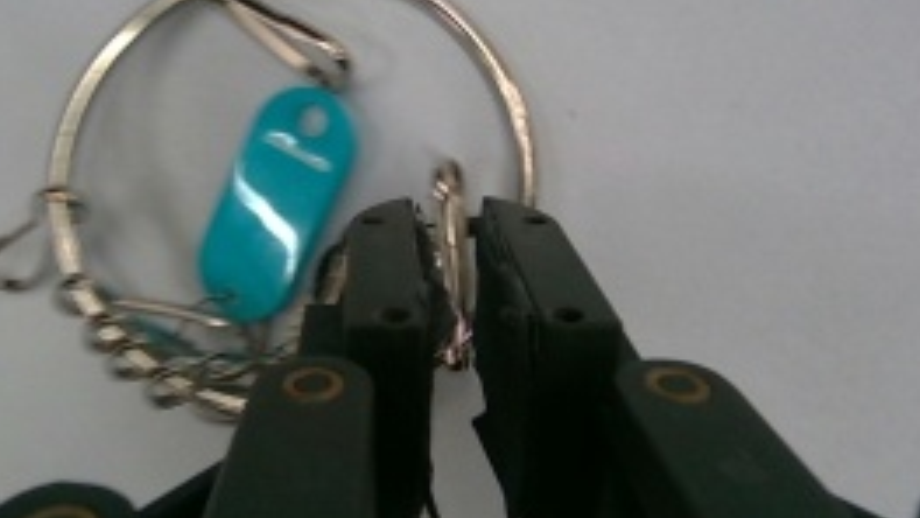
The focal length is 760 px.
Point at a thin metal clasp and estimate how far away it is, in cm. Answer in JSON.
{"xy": [453, 222], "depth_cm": 14.5}
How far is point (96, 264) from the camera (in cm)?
16.3
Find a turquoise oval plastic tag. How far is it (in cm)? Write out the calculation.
Position in the image: (278, 208)
Edges: (228, 313), (325, 91)
Size in the image = sqrt((325 - 228)^2 + (313 - 91)^2) = 242 px
Physical size: about 4.8 cm
Depth = focal length * physical size / size in the image = 760 * 4.8 / 242 = 15.1 cm
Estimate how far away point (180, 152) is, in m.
0.156
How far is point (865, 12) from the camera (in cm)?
13.2
